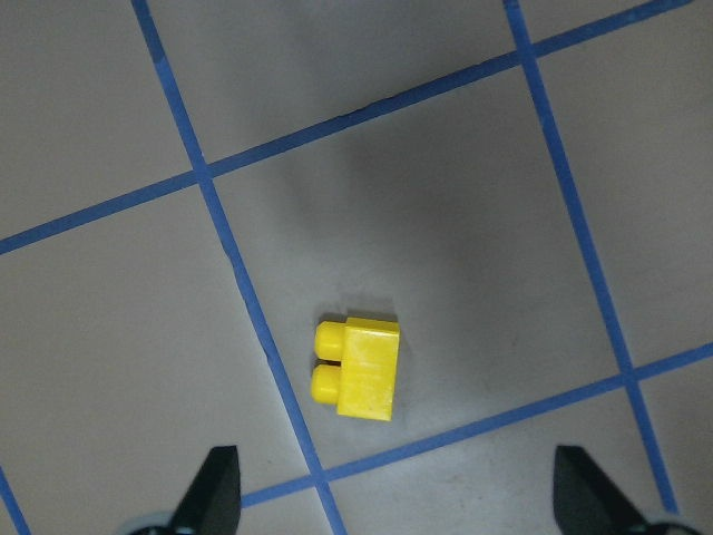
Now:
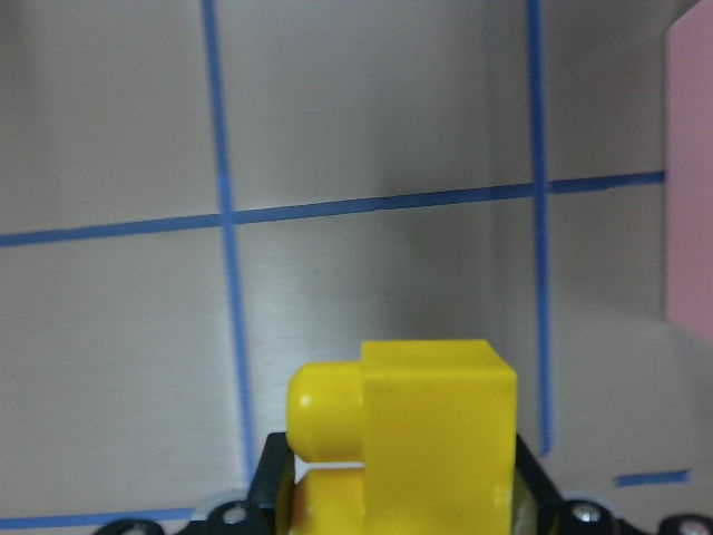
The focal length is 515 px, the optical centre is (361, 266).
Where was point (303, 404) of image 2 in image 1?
moved
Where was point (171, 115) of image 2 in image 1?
out of view
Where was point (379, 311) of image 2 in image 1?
out of view
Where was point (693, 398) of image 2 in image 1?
out of view
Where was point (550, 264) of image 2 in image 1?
out of view
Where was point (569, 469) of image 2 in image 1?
out of view
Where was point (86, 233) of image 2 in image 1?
[402, 97]
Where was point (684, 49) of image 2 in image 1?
out of view
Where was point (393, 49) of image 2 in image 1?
out of view
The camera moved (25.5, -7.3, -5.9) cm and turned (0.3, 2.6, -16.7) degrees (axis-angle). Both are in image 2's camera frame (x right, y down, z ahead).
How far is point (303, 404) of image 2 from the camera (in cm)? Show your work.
In image 1: it moved, so can't triangulate
Estimated depth ~ 14.2 cm
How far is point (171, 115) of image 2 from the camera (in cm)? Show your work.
In image 1: out of view, so can't triangulate
Estimated depth ~ 38.7 cm
